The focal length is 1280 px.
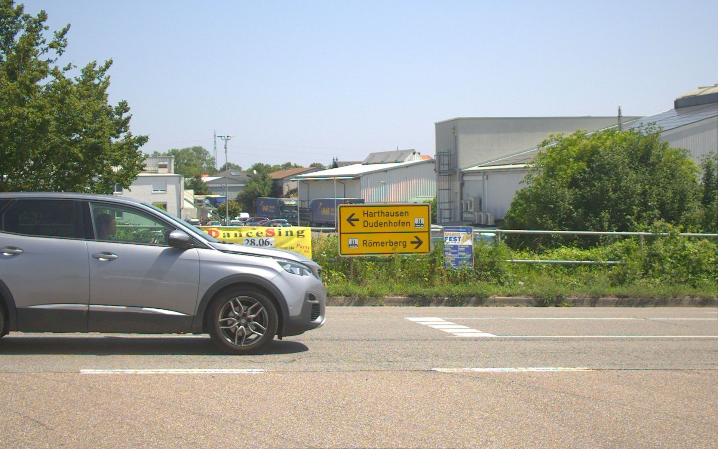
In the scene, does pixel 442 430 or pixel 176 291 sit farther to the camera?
pixel 176 291

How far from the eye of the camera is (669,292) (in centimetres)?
2304

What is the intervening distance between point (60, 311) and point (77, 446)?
489 cm

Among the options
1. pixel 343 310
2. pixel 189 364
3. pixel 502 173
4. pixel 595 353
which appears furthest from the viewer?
pixel 502 173

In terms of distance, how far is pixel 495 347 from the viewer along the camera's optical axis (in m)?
14.2

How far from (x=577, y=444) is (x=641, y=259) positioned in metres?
18.2

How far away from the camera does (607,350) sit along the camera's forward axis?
1412 cm

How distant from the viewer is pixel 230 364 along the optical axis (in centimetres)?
1210

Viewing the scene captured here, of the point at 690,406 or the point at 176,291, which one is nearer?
the point at 690,406

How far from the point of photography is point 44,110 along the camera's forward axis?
2535cm

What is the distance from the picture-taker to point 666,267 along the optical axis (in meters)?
25.7

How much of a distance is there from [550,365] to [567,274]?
1307cm

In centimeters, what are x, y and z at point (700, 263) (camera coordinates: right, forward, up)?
(697, 2593, -88)

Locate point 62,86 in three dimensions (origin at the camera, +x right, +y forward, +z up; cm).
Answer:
(-648, 2825, 292)

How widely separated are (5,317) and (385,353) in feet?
12.7

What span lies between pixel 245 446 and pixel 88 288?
5.02 meters

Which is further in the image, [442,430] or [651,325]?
[651,325]

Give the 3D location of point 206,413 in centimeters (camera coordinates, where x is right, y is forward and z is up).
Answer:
(-108, 920, -138)

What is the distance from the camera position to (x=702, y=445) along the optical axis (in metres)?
8.32

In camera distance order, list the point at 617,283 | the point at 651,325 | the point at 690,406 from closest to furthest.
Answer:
1. the point at 690,406
2. the point at 651,325
3. the point at 617,283

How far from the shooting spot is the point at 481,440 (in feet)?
27.3

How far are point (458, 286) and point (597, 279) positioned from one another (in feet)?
13.8

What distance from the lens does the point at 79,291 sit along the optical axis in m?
12.6
